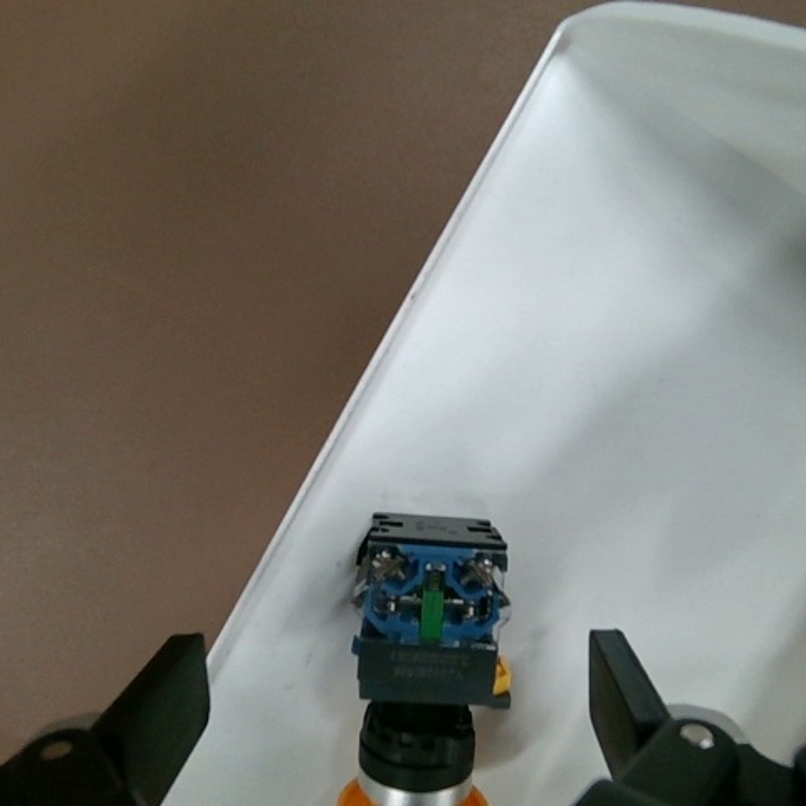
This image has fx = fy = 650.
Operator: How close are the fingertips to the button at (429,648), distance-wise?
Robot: Roughly 13 millimeters.
